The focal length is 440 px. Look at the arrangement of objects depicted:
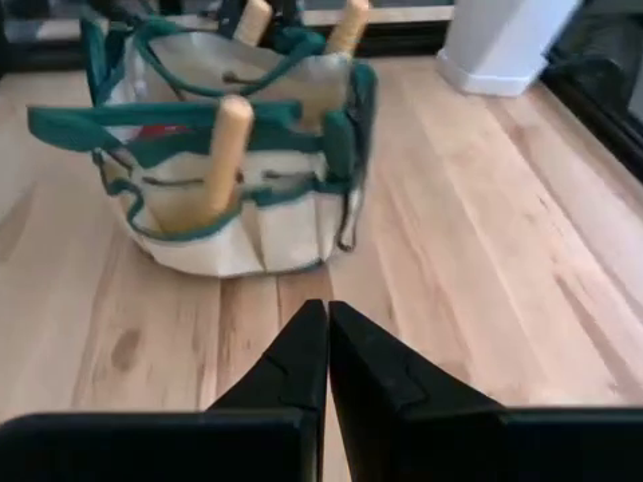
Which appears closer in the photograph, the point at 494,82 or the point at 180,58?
the point at 180,58

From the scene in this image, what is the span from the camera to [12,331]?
30.3 cm

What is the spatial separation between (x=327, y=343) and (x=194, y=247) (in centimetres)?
20.9

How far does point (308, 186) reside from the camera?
0.27 meters

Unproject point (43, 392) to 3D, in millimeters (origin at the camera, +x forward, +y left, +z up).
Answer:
(274, 186, -102)

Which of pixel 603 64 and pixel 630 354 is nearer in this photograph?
pixel 630 354

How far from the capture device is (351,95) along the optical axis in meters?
0.23

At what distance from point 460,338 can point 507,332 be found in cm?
3.5

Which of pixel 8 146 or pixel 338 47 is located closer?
pixel 338 47

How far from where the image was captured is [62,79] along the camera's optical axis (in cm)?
55.6

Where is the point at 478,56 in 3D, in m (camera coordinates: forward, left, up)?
(0.523, -0.185, 0.218)

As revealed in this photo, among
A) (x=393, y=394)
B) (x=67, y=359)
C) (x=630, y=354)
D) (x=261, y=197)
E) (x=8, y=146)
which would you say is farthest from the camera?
(x=8, y=146)

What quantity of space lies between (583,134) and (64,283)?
21.55 inches

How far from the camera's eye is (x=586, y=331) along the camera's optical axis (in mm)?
327

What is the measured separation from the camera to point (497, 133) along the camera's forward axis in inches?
19.63

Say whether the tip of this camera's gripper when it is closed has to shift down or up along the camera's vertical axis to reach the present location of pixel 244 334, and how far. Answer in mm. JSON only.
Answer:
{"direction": "down", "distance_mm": 49}

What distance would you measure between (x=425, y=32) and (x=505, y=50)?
164 mm

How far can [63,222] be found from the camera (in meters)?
0.38

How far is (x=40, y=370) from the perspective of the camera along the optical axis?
0.934 feet

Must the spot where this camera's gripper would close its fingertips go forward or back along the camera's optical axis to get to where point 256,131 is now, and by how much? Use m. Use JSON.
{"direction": "forward", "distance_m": 0.135}

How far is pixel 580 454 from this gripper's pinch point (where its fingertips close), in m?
0.07

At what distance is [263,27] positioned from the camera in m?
0.31

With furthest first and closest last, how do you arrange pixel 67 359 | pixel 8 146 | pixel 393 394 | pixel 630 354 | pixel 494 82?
pixel 494 82 → pixel 8 146 → pixel 630 354 → pixel 67 359 → pixel 393 394

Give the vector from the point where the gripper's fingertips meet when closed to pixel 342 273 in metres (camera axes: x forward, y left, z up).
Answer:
(0.244, -0.013, -0.008)

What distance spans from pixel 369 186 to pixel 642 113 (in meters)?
2.35

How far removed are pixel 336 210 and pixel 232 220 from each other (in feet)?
0.23

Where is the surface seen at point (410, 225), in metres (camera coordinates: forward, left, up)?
(0.394, -0.079, 0.014)
